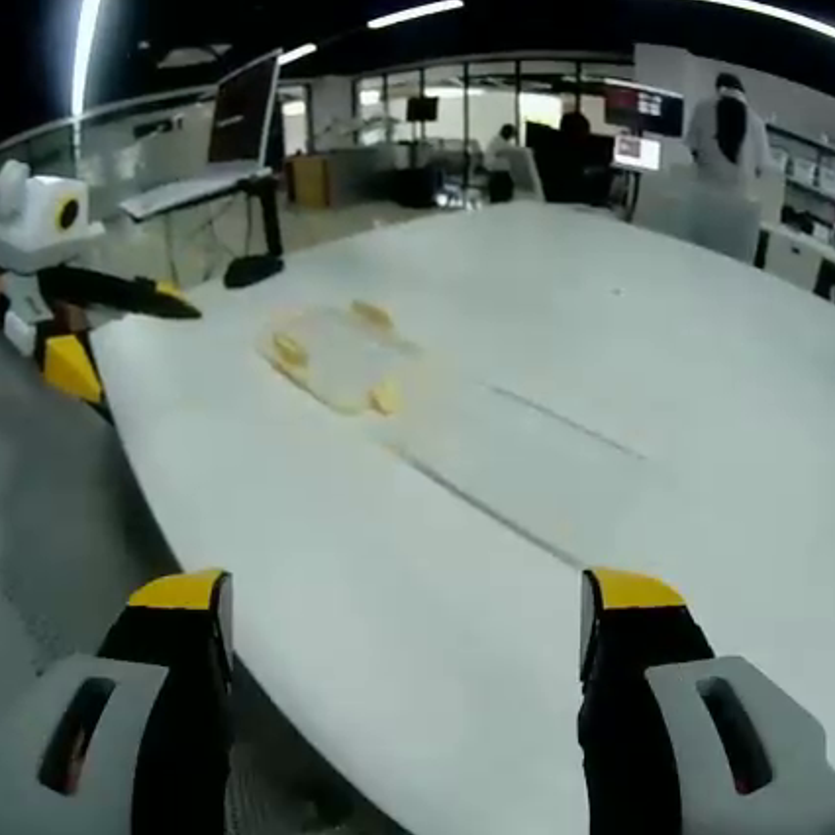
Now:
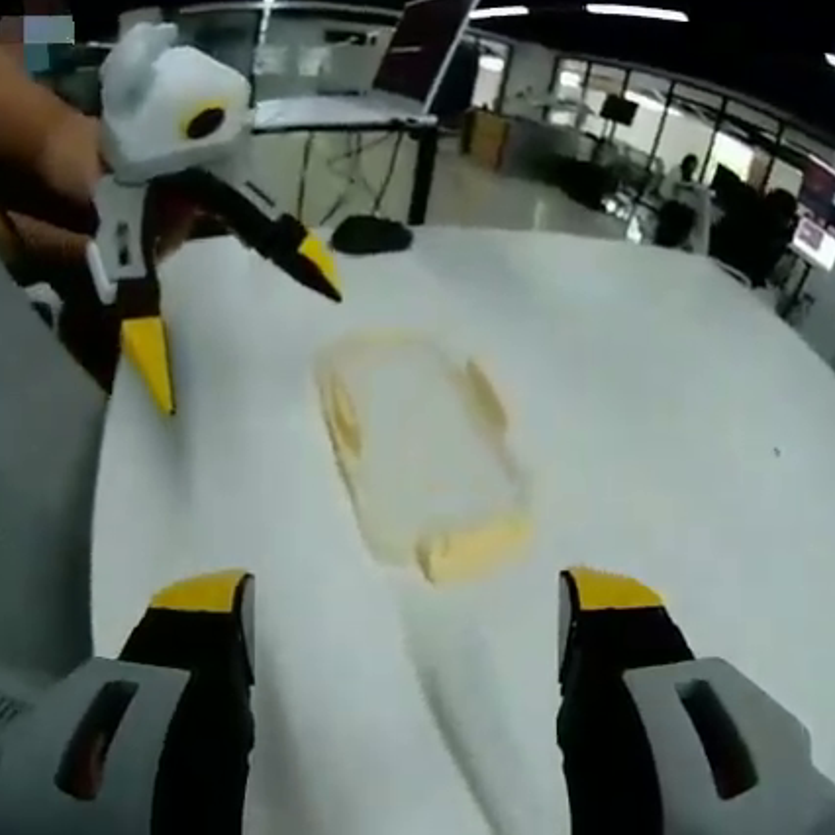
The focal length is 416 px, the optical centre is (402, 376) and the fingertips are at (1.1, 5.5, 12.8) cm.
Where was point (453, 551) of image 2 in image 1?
[388, 387]
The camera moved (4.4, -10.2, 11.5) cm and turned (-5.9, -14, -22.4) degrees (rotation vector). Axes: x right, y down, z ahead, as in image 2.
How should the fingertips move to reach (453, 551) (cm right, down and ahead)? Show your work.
Match in image 1: (388, 387)
Lens distortion: small
Without the rotation = (388, 387) rotated by (5.9, 14, 22.4) degrees = (494, 359)
Parallax in y = 359 - 551 = -192 px
Pixels from centre = 359 - 376 = -17 px
Depth = (focal length * move down - pixels from centre * move ahead) / parallax = (416 * (-10.2) - (-17) * 11.5) / (-192) = (-4243.2 - (-195.5)) / (-192) = -4047.7 / (-192) = 21.1 cm
Right of the camera: about 2.8 cm
Down from the camera: about 9.5 cm
Offset = (right, down, depth) - fingertips = (2.8, 9.5, 21.1) - (1.1, 5.5, 12.8) = (1.7, 4.0, 8.3) cm
Would closing now pinch that exact spot? no
